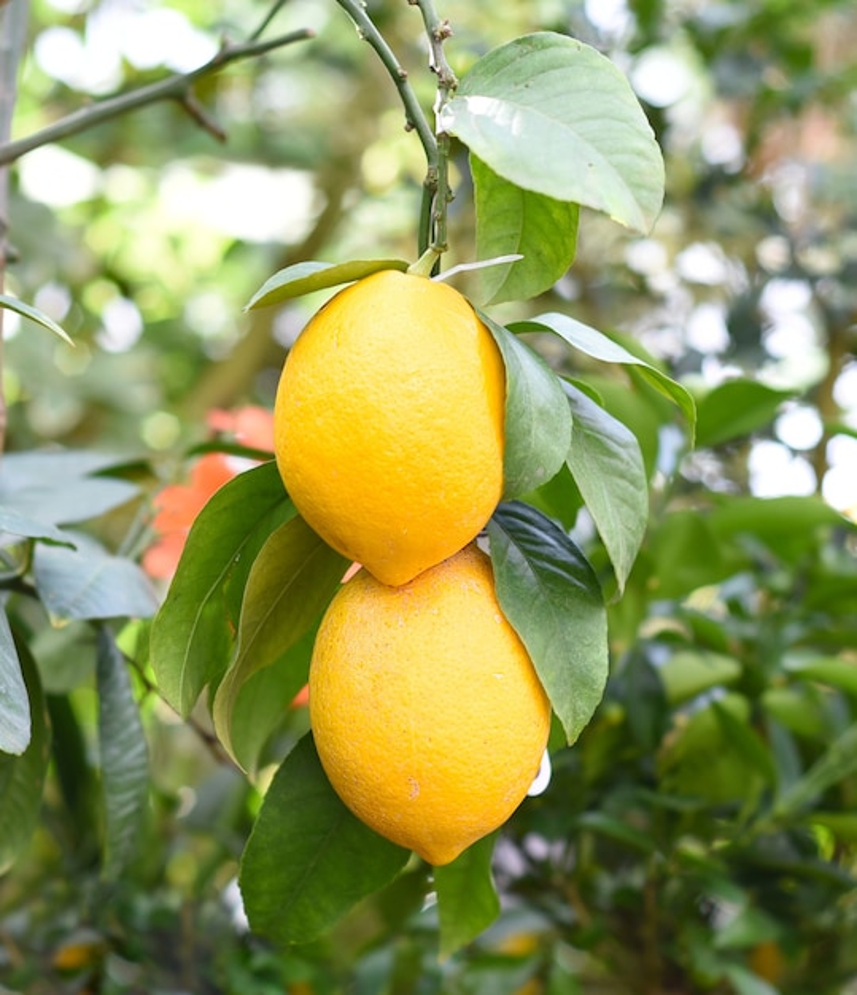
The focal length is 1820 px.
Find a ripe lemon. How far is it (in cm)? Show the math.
Location: (428, 706)
Edge pixels: (412, 582), (447, 862)
Size in the image = sqrt((447 - 412)^2 + (862 - 582)^2) = 282 px
Actual size: about 8.3 cm
Distance = focal length * actual size / size in the image = 1820 * 8.3 / 282 = 53.6 cm
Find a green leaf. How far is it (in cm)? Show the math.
Location: (209, 580)
Edge pixels: (167, 698), (266, 463)
Size in the image = sqrt((266 - 167)^2 + (698 - 463)^2) = 255 px
Actual size: about 8.1 cm
Distance = focal length * actual size / size in the image = 1820 * 8.1 / 255 = 57.8 cm
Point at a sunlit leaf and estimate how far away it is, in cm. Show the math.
Location: (121, 757)
Edge pixels: (102, 627), (121, 871)
Size in the image = sqrt((121 - 102)^2 + (871 - 627)^2) = 245 px
Actual size: about 8.8 cm
Distance = focal length * actual size / size in the image = 1820 * 8.8 / 245 = 65.4 cm
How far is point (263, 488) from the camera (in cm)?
58.2
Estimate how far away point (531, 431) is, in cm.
52.4
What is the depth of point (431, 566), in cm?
54.7
